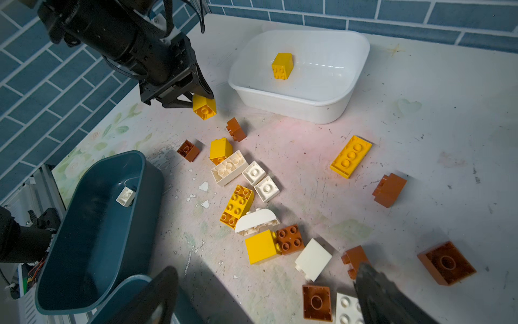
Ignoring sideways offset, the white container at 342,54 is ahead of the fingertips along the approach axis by 0.348 metres.
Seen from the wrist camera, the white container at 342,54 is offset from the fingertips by 0.159 metres right.
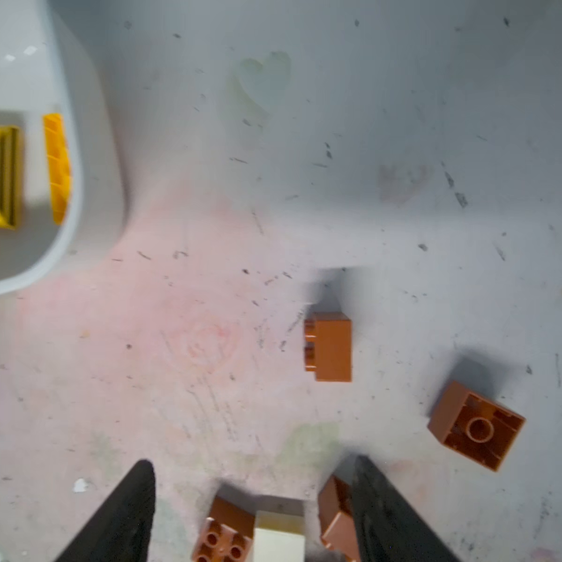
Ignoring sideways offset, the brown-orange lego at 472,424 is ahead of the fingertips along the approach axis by 0.064 metres.
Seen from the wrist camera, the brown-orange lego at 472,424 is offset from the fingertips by 0.127 metres right.
